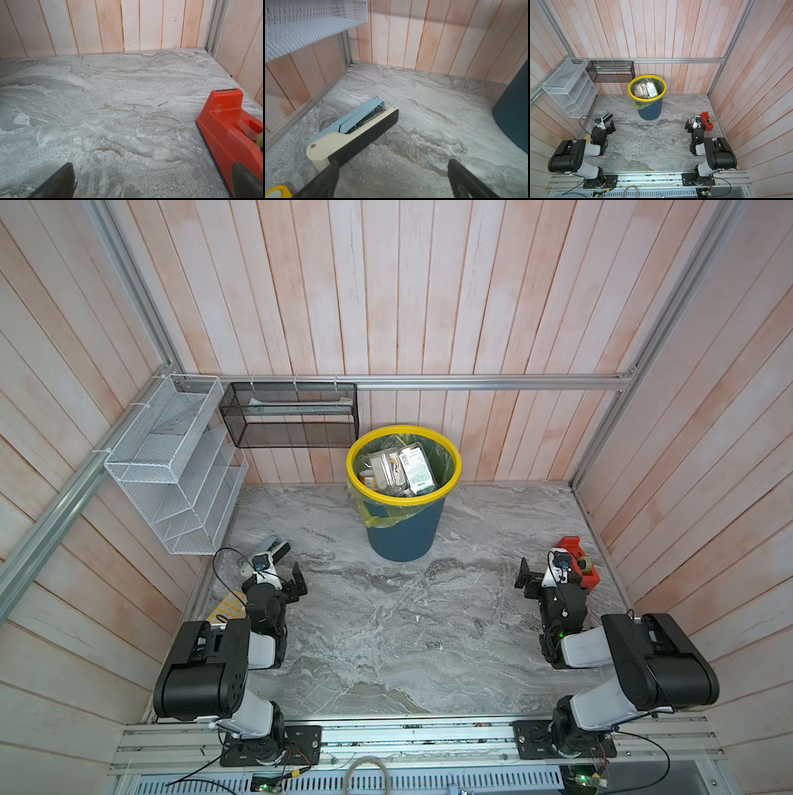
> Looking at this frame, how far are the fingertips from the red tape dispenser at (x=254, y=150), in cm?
11.5
